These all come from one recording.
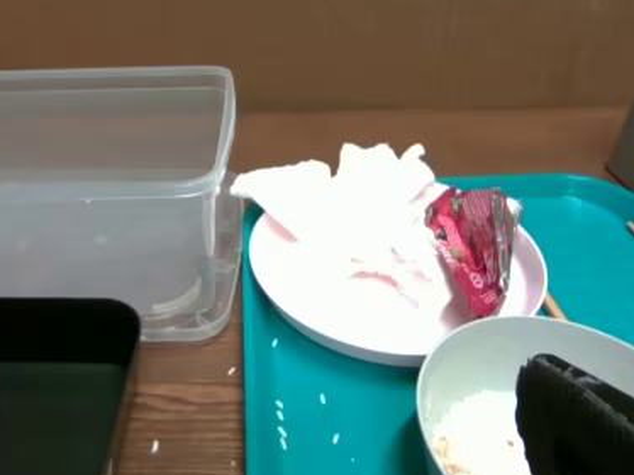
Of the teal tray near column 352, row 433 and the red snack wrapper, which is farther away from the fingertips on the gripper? red snack wrapper
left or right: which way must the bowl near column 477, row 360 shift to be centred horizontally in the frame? left
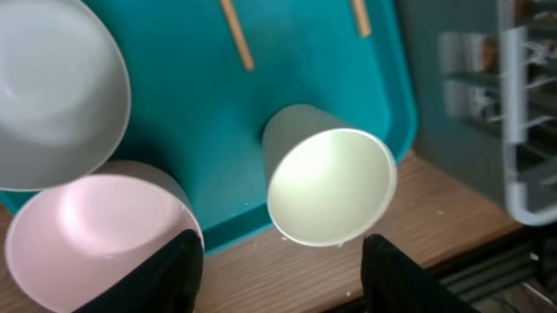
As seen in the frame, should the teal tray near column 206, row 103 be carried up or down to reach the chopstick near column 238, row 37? up
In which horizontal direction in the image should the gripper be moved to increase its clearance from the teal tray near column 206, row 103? right
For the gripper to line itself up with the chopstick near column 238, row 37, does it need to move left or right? left
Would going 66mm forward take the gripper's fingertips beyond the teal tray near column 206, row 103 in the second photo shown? no
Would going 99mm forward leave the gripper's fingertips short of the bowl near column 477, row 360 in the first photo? yes
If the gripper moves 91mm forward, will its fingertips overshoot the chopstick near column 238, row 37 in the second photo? no
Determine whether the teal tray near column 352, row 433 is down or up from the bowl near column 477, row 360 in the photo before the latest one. down
